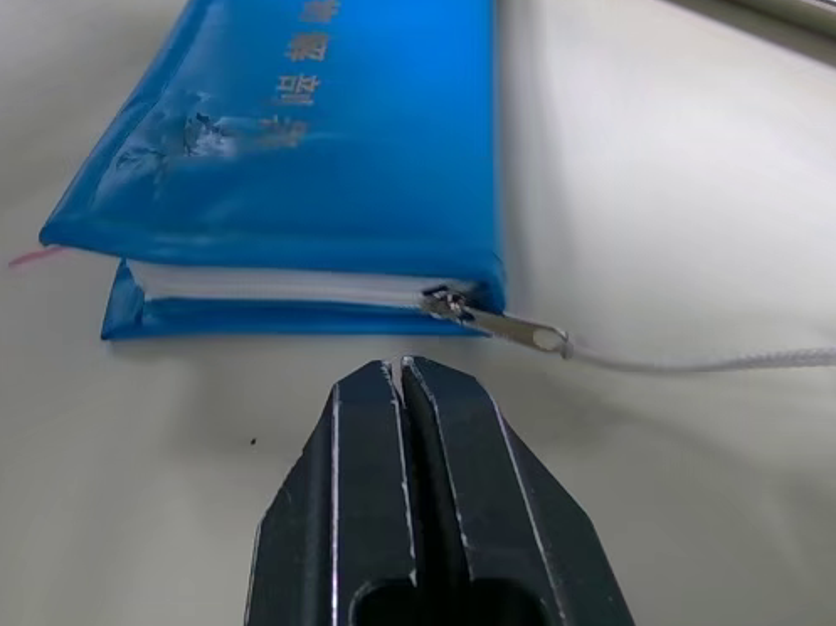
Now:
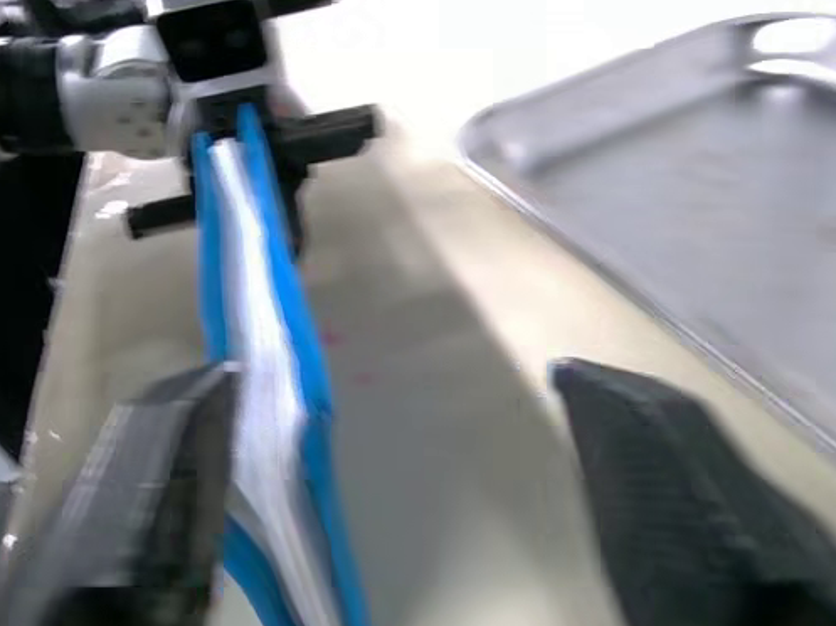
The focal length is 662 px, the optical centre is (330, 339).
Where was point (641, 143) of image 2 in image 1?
out of view
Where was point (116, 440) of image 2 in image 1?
on the gripper
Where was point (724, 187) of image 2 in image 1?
out of view
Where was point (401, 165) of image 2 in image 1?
out of view
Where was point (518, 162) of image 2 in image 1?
out of view
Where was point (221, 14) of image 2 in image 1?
out of view
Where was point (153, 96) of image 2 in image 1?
out of view
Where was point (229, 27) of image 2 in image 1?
out of view
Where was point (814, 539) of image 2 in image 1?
on the gripper
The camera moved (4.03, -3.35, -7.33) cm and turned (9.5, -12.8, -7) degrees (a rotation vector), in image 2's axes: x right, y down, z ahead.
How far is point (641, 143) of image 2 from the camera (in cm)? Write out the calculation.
In image 1: out of view, so can't triangulate
Estimated depth ≈ 31.8 cm
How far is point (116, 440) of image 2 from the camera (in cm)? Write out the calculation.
In image 1: it moves with the camera, so can't triangulate
Estimated depth ≈ 7.2 cm
